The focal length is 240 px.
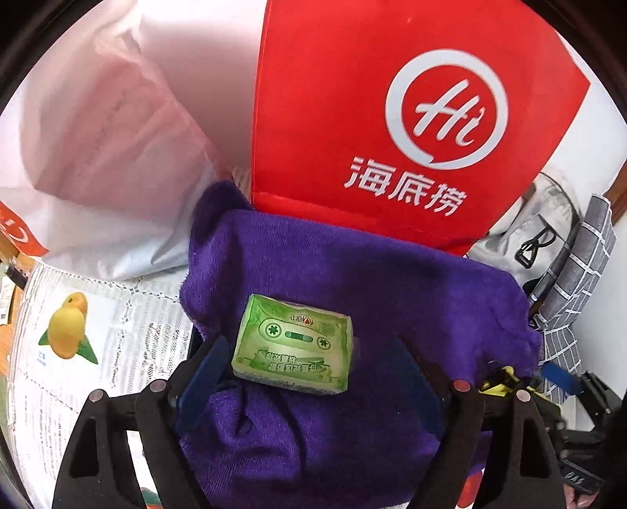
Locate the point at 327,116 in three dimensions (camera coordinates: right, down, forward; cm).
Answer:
(1.0, -8.9, 11.7)

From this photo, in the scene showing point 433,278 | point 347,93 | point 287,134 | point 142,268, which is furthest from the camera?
point 433,278

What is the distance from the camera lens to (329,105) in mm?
111

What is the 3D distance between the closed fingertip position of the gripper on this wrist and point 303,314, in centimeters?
2.9

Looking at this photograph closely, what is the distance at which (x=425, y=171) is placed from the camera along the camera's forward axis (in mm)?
141

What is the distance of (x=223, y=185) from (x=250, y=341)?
0.383 feet

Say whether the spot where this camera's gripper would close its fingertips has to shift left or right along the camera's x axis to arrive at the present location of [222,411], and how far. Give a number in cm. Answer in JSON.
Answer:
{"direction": "left", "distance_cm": 5.3}

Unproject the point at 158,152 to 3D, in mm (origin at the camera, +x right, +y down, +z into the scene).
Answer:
(-88, -70, 108)

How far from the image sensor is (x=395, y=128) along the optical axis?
0.118m

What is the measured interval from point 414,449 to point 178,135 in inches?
11.22

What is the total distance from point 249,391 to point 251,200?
5.63 inches

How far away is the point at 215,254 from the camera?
0.160m

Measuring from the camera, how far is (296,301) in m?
0.190

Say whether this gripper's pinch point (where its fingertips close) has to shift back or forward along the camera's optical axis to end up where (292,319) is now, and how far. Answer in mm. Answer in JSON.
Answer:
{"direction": "forward", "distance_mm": 23}

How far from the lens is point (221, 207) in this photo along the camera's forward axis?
172mm

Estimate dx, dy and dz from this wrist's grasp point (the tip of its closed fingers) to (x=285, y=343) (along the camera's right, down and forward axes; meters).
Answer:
(-0.014, 0.009, 0.011)

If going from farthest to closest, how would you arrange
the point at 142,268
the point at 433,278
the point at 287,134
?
the point at 433,278 > the point at 142,268 > the point at 287,134

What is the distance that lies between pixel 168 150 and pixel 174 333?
130 mm

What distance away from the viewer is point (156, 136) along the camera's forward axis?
101 millimetres

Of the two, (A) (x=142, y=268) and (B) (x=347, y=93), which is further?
(A) (x=142, y=268)

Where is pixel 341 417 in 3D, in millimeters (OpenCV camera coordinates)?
(23, 105, 150)

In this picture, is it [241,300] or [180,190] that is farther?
[241,300]

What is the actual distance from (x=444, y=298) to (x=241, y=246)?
0.202 metres

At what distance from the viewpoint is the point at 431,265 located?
20.9cm

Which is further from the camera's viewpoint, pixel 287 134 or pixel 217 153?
pixel 217 153

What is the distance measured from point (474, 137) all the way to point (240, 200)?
17.8cm

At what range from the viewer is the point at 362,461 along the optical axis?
0.439ft
